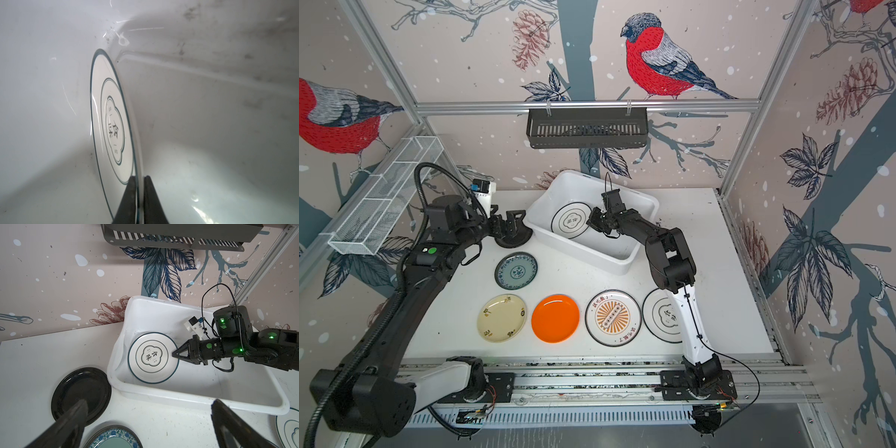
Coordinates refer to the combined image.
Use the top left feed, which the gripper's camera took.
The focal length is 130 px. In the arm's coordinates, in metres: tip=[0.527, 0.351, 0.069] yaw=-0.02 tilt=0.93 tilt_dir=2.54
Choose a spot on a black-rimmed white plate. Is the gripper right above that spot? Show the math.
Black-rimmed white plate: at (112, 126)
Going straight down, the gripper lands at: (168, 165)
Offset right in the image ≈ -0.083 m
Offset up in the image ≈ 0.029 m
Image right, in the arm's axes = (cos(yaw), sin(yaw)) = (cos(-0.02), sin(-0.02)) = (1.000, -0.020)
Image up, in the arm's axes = (-sin(yaw), cos(yaw)) = (0.020, 1.000)
Move = offset right × image right + offset up × image up = -0.083 × (1.000, -0.020) + 0.029 × (0.020, 1.000) = (-0.082, 0.031) m
Goal = tip + move = (0.527, 0.351) + (-0.082, 0.031) = (0.445, 0.382) m
Length of the move = √((-0.082)² + 0.031²) = 0.088 m
Lined up (within 0.02 m)? 0.088 ≥ 0.02, so no
